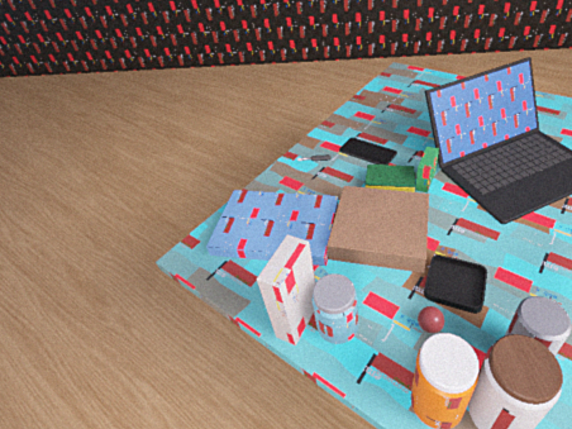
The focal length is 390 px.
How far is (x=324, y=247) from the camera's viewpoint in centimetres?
77.0

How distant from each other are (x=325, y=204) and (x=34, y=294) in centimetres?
145.3

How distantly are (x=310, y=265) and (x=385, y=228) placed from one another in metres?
0.205

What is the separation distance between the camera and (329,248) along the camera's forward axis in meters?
0.755

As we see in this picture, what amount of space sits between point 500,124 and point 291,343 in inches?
28.41

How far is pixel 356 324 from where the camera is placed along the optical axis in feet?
2.115

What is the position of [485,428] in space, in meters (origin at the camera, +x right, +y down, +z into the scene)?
(0.267, 0.284, 0.520)

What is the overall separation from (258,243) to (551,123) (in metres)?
0.841

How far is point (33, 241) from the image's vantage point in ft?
6.409

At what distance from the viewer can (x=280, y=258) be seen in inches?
23.04

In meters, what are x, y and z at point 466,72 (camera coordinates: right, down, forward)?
(1.232, -0.962, 2.490)

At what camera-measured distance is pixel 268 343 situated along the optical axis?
0.685m

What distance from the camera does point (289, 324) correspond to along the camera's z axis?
0.623m

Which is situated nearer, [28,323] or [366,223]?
[366,223]

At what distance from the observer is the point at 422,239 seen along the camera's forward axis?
723 mm

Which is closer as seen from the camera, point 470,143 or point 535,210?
point 535,210
